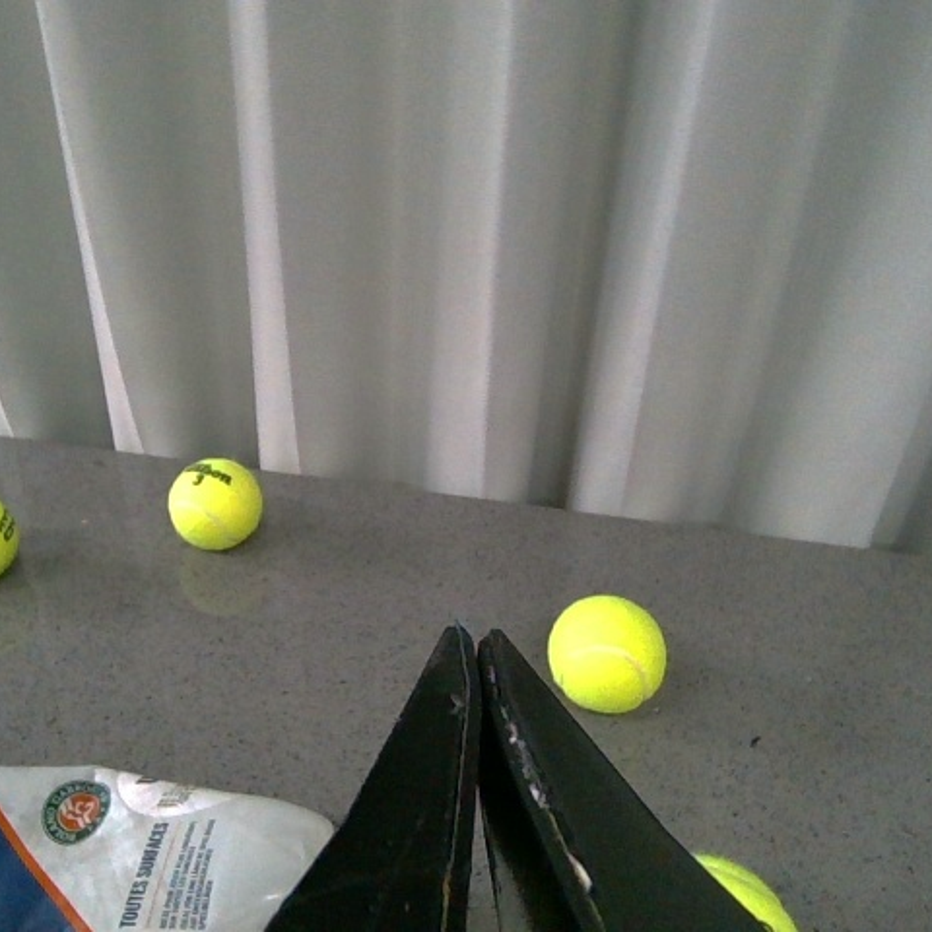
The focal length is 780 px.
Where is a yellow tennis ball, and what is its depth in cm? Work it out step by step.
Pixel: (606, 645)
Edges: (548, 654), (665, 654)
Size in pixels = 665 − 548 = 117 px
Real size ≈ 6.6 cm
Distance from the camera = focal length × real size ÷ size in pixels = 780 × 6.6 ÷ 117 = 44.0 cm
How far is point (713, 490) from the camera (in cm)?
65.7
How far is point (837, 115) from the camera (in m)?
0.493
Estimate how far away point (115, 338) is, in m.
0.640
